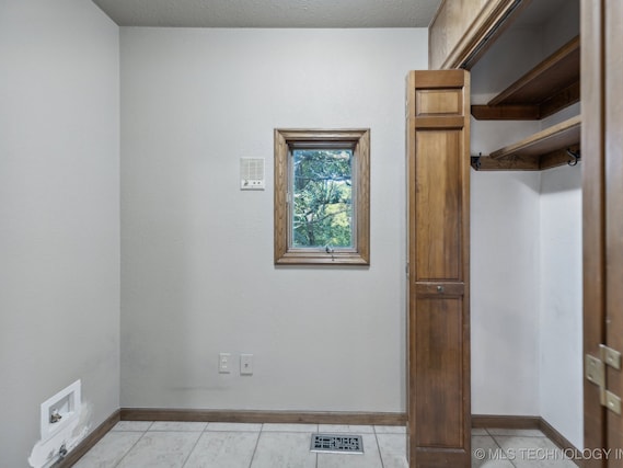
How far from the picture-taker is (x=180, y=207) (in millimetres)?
2306

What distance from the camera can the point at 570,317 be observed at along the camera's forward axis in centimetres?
190

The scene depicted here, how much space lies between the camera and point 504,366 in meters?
2.16

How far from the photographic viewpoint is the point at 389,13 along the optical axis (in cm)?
207

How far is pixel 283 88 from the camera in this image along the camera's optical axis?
7.43 feet

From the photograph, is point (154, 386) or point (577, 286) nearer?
point (577, 286)

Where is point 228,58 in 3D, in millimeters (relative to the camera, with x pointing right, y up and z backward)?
(-570, 1208, -2280)

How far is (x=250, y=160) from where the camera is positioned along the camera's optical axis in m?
2.27

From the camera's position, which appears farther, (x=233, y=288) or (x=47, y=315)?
(x=233, y=288)

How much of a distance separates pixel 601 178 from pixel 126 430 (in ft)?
9.14

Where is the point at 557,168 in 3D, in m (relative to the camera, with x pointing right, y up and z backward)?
(1.52, 0.40, -1.96)

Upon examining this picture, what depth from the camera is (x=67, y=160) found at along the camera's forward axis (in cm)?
188

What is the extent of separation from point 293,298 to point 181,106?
154cm

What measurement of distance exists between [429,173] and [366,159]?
1.79 ft

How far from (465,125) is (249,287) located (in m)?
1.68

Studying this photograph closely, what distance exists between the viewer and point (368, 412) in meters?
2.22

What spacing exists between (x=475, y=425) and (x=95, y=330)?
8.35 ft

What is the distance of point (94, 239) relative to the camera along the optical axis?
6.87 ft

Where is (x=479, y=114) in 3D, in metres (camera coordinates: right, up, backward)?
(1.13, 0.80, -2.16)

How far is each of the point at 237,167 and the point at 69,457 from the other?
1.95 meters
